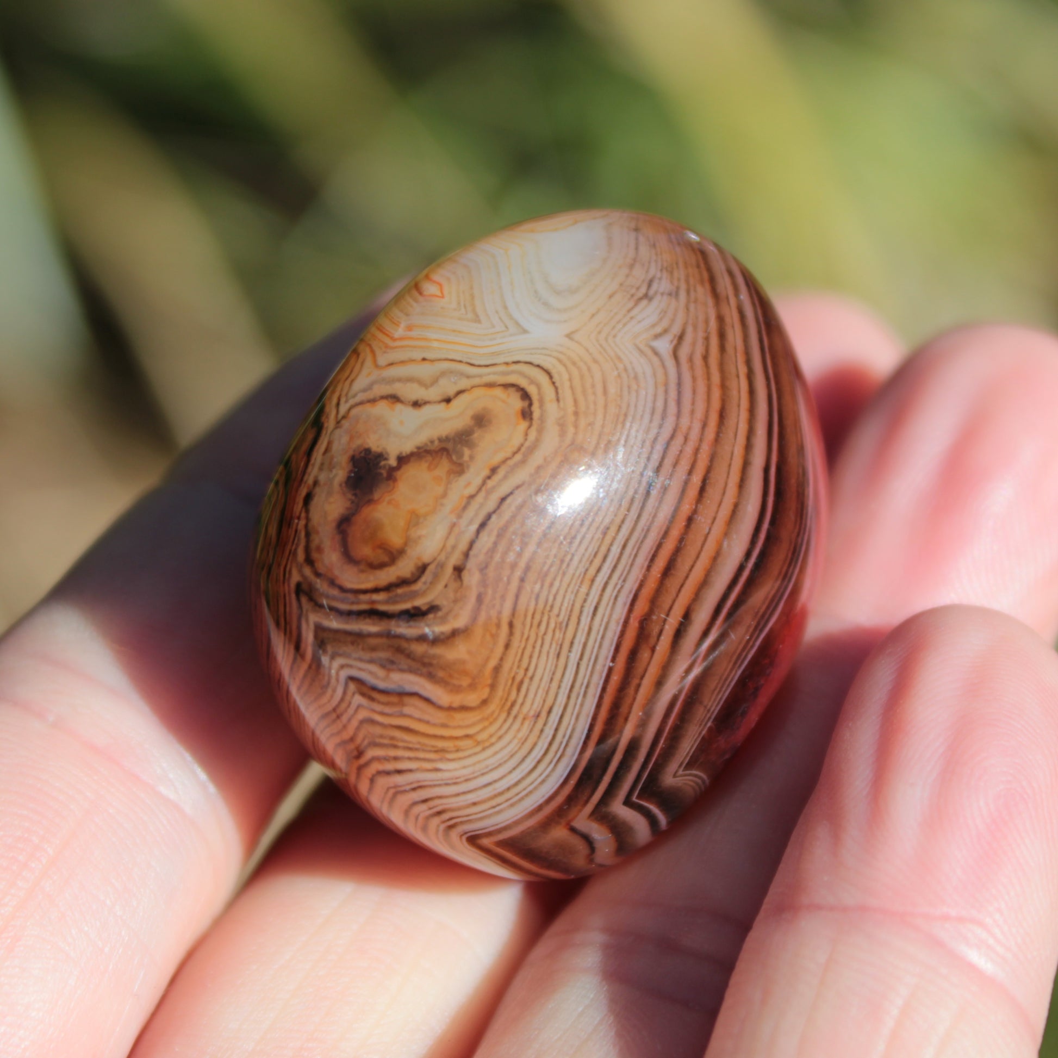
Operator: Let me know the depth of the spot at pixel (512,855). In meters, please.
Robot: The spot at pixel (512,855) sits about 0.098 meters away.
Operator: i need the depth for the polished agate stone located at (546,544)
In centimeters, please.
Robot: Its depth is about 9.1 centimeters.
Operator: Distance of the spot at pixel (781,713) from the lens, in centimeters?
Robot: It's 10.4 centimeters away.
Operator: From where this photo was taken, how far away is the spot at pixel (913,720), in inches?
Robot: The depth is 3.6 inches.
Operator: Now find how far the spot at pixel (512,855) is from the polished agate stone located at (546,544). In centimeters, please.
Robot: My estimate is 2.0 centimeters.
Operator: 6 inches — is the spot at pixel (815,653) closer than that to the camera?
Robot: yes
